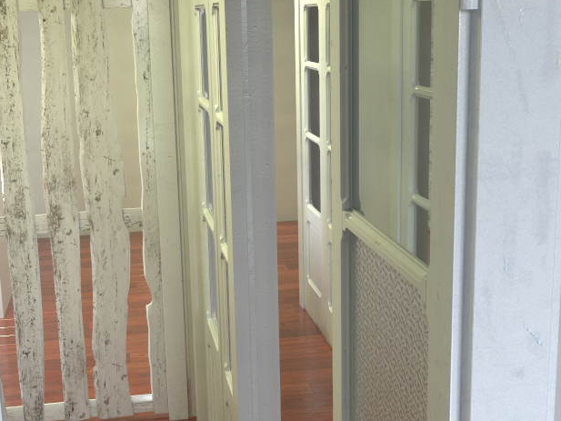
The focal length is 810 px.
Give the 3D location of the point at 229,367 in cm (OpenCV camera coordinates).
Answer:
(-18, 54, 278)

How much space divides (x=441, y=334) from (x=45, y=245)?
6355 mm

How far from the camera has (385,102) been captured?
45.9 inches

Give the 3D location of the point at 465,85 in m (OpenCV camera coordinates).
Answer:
(0.20, -0.14, 0.89)

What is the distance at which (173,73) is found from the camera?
358cm

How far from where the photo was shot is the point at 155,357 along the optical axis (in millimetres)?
3915

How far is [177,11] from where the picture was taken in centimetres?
352

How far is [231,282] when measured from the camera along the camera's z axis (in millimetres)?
2178

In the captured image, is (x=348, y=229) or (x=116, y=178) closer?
(x=348, y=229)

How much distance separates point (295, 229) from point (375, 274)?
6.06 metres

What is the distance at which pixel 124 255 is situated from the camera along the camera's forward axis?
376 cm

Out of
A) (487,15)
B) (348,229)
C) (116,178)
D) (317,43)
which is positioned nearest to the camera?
(487,15)

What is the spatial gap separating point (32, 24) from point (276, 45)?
2.16 m

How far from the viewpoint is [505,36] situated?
2.82 ft

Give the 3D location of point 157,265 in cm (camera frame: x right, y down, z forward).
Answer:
(-58, 26, 381)

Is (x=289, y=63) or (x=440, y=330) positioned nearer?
(x=440, y=330)

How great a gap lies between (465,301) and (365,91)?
43 cm

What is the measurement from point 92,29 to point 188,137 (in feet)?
2.42

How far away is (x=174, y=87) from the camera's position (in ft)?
11.8

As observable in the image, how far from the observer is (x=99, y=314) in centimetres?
381

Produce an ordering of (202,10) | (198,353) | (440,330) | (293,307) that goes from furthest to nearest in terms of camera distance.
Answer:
(293,307)
(198,353)
(202,10)
(440,330)

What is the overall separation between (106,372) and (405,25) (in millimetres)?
3162
